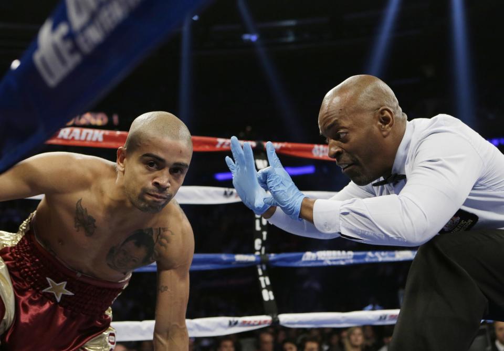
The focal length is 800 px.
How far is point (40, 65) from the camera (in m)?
1.237
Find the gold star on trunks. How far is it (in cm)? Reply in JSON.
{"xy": [56, 289], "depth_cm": 188.8}
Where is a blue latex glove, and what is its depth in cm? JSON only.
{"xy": [280, 185], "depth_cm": 189.6}
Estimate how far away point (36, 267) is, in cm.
188.7
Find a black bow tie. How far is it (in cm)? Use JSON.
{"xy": [390, 179], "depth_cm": 190.7}
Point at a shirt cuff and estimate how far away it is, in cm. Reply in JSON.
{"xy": [327, 215], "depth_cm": 176.8}
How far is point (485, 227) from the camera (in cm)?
182.2
